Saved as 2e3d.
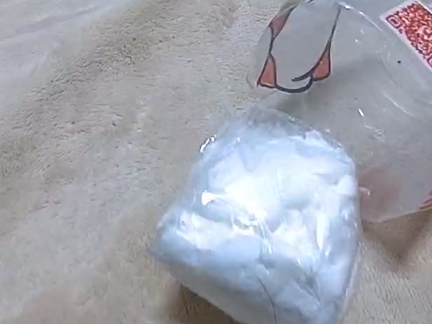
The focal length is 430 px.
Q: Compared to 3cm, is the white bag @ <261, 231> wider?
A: Yes
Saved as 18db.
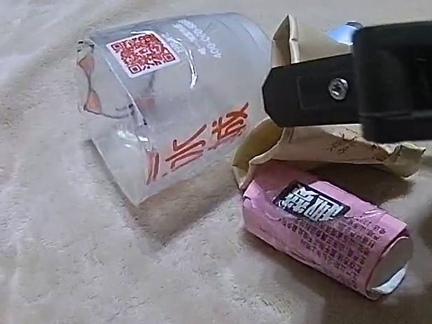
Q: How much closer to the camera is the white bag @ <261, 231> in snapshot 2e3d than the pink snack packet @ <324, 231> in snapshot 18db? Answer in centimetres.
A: 5.9cm
